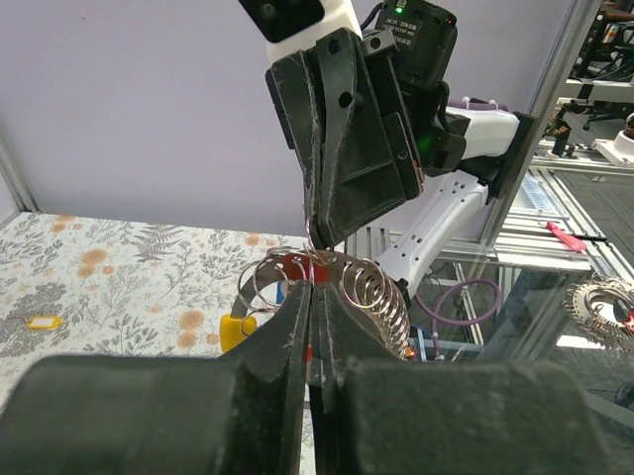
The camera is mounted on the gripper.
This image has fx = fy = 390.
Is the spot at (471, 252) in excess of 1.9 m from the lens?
No.
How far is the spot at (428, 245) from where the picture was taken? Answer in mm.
521 mm.
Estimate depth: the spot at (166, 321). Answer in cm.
62.4 cm.
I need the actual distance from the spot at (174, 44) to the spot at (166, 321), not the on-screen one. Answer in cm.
46.8 cm.
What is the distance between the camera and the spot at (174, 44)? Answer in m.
0.652 m.
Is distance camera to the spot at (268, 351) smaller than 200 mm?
Yes.
